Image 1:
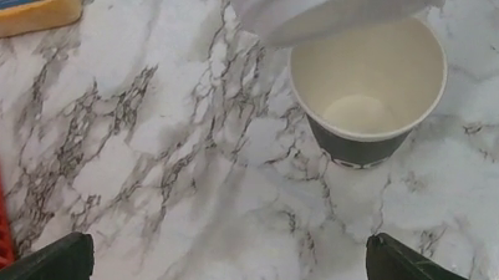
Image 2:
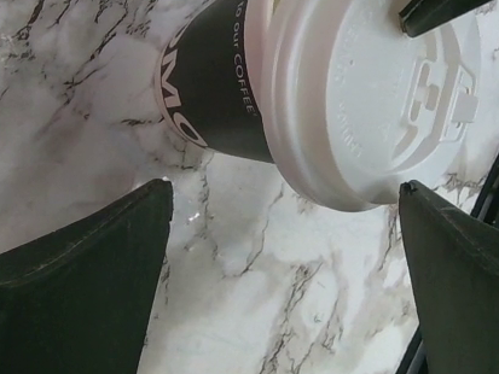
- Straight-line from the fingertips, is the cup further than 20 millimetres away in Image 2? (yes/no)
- Yes
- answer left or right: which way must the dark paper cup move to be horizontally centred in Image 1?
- Left
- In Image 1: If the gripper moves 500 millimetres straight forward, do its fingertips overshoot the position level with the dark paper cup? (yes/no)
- Yes
